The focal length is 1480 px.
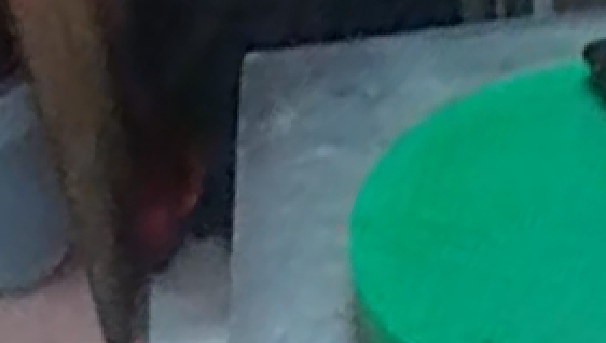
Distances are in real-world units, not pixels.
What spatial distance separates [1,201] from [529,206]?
1226mm

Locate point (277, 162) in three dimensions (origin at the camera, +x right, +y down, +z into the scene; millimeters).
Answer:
(-19, -6, 1082)

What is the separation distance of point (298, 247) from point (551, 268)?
17.8 cm

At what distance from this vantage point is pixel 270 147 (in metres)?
1.104

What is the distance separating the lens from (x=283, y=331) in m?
0.886

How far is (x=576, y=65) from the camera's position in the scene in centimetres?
101.5

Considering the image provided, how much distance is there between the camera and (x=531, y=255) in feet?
2.904

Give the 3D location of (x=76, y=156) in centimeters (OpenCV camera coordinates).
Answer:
(-29.5, -1.9, 196.8)

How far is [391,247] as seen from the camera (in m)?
0.906

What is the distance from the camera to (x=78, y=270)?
2.057m

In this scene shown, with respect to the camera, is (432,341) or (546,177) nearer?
(432,341)

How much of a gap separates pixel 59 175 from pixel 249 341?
1.130 metres

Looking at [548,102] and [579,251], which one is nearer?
[579,251]

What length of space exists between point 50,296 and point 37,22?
392mm

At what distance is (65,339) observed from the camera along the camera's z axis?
2108mm

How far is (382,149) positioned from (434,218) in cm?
11.2

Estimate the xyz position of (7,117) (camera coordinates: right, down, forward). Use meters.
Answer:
(-0.382, -0.070, 1.966)

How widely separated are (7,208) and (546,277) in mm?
1287

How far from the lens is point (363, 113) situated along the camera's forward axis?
1073mm

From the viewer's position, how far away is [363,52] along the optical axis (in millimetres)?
1128
